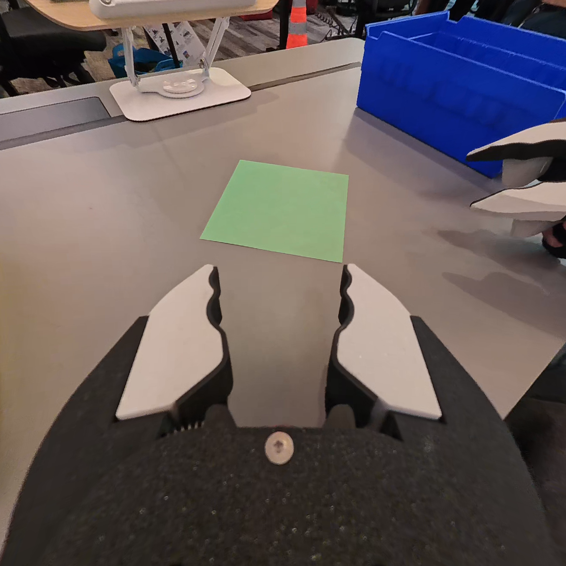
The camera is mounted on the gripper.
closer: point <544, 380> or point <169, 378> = point <169, 378>
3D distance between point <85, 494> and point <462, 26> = 70 cm
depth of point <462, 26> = 41 cm
